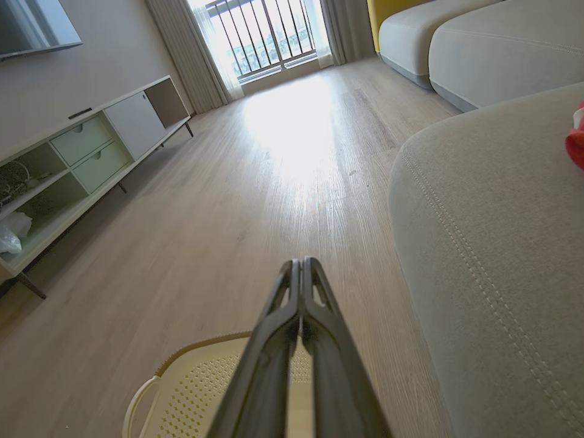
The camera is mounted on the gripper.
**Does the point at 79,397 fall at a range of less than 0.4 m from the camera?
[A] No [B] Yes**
[A] No

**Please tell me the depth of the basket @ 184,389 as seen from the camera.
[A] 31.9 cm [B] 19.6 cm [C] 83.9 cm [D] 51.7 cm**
[D] 51.7 cm

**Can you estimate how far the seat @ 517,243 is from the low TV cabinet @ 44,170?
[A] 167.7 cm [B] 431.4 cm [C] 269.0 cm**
[A] 167.7 cm

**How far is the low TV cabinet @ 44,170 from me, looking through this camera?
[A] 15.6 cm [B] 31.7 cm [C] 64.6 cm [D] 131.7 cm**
[D] 131.7 cm

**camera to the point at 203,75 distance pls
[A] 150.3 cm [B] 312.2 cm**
[B] 312.2 cm

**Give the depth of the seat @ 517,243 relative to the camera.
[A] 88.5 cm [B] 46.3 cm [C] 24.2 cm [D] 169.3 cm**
[C] 24.2 cm

